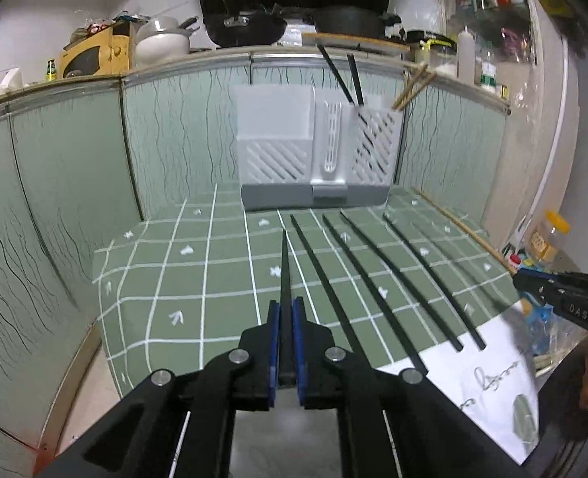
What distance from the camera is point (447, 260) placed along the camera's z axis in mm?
282

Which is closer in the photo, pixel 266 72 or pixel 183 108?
pixel 266 72

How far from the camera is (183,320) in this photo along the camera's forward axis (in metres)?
0.190

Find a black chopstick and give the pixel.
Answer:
[284,272]

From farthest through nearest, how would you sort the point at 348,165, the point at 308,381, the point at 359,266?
the point at 348,165 > the point at 359,266 > the point at 308,381

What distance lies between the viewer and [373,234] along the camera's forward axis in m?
0.321

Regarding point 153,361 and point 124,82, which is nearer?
point 153,361

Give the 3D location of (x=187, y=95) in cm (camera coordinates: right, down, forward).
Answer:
(-31.2, -43.4, 60.1)

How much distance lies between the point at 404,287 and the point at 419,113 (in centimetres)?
61.4

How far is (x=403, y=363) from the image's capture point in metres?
0.165

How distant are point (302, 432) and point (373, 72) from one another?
0.773 metres

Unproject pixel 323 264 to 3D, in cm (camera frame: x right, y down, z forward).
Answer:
(3.2, 2.8, 26.4)

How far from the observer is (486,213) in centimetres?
75.6

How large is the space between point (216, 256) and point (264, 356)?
203mm

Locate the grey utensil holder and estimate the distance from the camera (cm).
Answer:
[312,151], 33.1 cm

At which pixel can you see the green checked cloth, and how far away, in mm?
(188,287), 223 mm

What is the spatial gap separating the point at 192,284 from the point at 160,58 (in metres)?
0.744

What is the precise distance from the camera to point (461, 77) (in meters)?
0.584

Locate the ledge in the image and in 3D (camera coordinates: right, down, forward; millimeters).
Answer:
(251,51), at (-111, -530, 542)

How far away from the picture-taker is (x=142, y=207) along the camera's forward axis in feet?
2.640

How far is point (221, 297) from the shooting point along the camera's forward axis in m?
0.217
